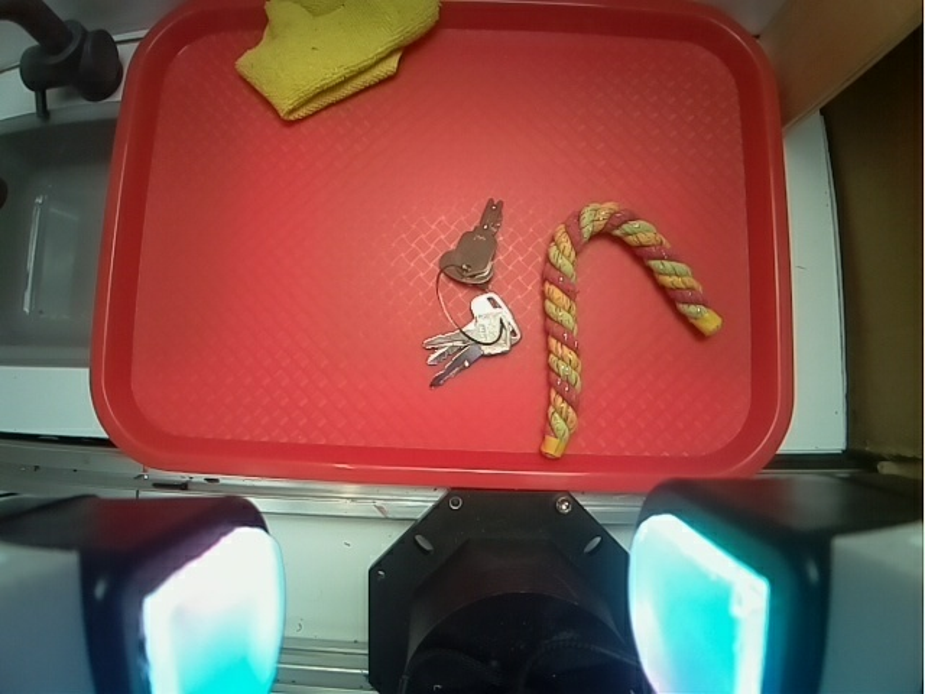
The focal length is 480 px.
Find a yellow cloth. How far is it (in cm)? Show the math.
Location: (334, 49)
Endpoints: (236, 60), (398, 60)
Apparent size = 398 − 236 = 162 px
True size ≈ 10.3 cm
Distance from the camera = focal length × true size ÷ apparent size = 480 × 10.3 ÷ 162 = 30.5 cm
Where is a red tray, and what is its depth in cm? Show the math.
Location: (291, 289)
Endpoints: (103, 246), (786, 246)
Apparent size = 786 − 103 = 683 px
True size ≈ 41.7 cm
Distance from the camera = focal length × true size ÷ apparent size = 480 × 41.7 ÷ 683 = 29.3 cm
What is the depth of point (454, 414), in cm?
28.5
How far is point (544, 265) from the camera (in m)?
0.29
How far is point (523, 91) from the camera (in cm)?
29.5
